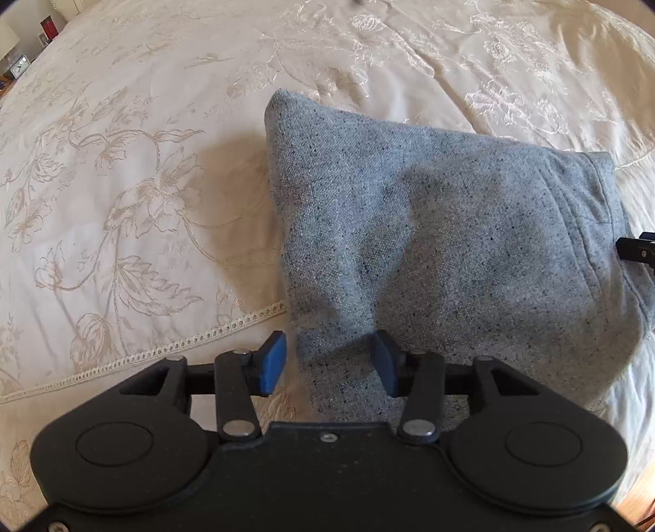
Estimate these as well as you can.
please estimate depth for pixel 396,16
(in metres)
about 0.338 metres
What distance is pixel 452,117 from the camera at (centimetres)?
about 24.4 centimetres
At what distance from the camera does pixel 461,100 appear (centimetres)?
about 25.6 centimetres
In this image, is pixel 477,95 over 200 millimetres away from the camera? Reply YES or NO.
YES
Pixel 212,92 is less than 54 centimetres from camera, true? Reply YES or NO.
YES
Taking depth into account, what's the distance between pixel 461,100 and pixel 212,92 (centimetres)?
about 25.4 centimetres
